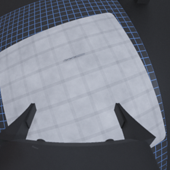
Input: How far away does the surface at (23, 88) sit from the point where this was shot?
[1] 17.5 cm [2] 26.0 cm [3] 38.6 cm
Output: [2]
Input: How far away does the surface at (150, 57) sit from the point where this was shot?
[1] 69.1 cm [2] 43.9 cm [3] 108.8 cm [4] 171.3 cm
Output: [3]
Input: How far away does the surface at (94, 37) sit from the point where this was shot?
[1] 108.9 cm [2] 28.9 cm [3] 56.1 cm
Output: [2]
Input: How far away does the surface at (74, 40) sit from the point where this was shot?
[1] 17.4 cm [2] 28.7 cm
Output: [2]
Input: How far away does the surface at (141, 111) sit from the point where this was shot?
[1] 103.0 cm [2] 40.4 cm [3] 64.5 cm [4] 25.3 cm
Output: [4]
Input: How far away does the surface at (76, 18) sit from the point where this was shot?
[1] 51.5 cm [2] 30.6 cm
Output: [2]
